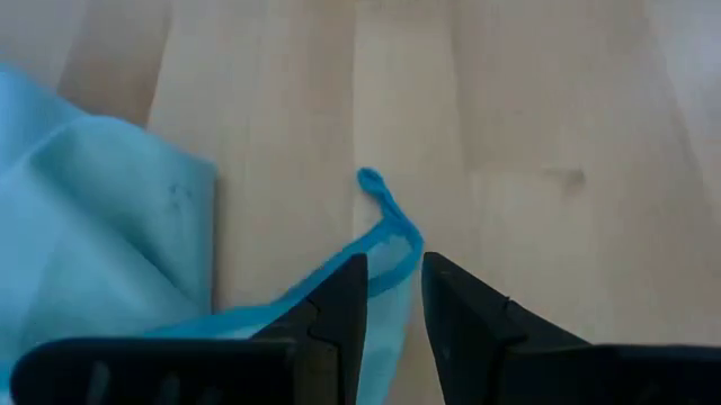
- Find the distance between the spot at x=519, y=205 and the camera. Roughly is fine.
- Roughly 6 in
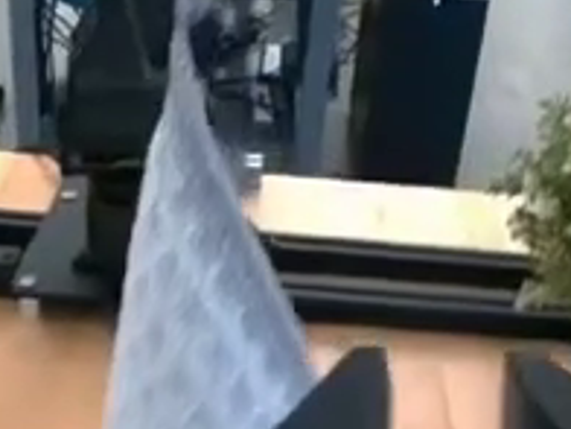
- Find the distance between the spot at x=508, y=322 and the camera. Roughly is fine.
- Roughly 23 in
